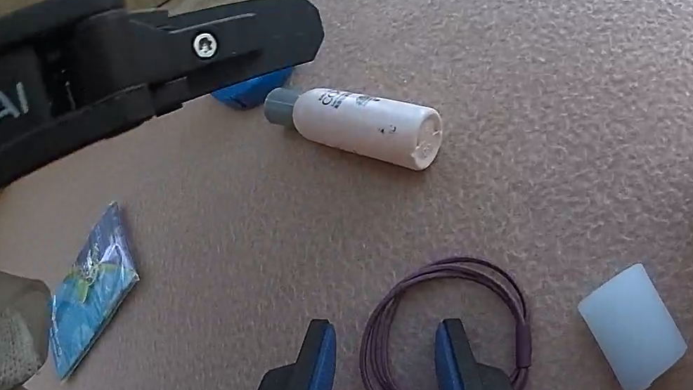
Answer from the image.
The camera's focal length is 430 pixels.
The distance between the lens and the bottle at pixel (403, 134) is 131 millimetres.
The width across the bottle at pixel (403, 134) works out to 20 millimetres.
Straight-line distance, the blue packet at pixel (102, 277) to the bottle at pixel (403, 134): 184 millimetres.
